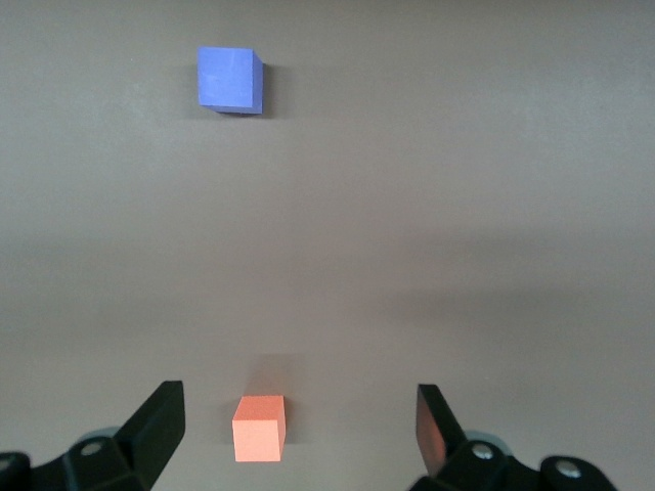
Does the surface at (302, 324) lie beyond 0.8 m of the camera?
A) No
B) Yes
A
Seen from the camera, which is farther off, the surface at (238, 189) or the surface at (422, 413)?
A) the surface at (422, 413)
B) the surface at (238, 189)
B
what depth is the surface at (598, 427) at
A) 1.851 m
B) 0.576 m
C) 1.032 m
B
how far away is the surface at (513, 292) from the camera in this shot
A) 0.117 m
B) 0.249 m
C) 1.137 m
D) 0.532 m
D
